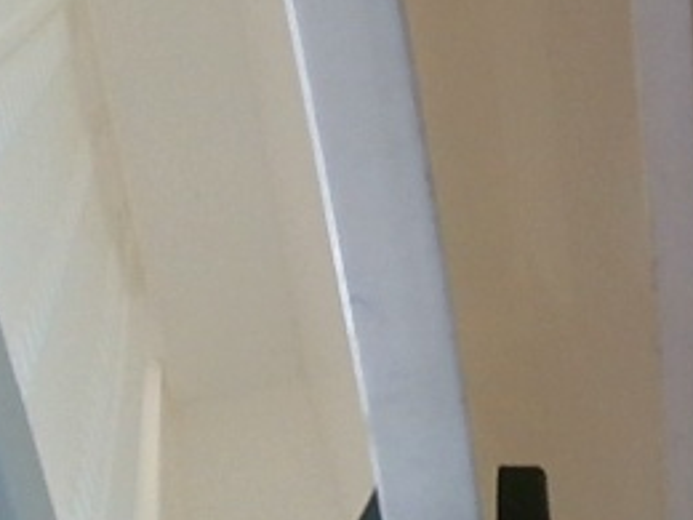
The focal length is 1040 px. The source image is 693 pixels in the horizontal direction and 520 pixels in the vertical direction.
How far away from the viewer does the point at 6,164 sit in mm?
236

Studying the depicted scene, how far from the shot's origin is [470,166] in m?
0.265

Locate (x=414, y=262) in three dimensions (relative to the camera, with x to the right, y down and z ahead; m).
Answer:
(0.008, 0.000, 0.118)

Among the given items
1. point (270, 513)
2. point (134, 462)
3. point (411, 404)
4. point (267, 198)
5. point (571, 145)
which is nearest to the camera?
point (411, 404)

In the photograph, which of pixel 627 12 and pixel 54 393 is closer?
pixel 627 12

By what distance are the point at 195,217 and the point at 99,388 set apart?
0.585 ft

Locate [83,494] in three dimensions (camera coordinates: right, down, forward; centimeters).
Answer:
(-5.9, 5.4, 25.9)

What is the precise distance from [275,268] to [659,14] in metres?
0.341

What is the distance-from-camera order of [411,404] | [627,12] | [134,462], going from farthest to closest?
[134,462]
[627,12]
[411,404]

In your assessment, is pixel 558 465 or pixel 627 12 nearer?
pixel 627 12

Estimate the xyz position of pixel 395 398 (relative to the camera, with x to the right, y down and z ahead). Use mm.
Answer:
(6, 16, 123)

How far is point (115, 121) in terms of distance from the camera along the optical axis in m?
0.464

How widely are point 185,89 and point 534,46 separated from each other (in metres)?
0.274

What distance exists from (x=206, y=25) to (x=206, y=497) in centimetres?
19.7

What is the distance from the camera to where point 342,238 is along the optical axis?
0.116 m

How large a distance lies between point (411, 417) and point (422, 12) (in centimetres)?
15.7

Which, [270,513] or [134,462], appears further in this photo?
[270,513]

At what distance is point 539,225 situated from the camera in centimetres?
23.9

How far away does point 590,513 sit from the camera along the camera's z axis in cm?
25.2

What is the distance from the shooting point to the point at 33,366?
231 mm

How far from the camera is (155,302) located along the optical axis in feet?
1.603

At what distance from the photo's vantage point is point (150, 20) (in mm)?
453

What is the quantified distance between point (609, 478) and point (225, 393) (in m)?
0.296
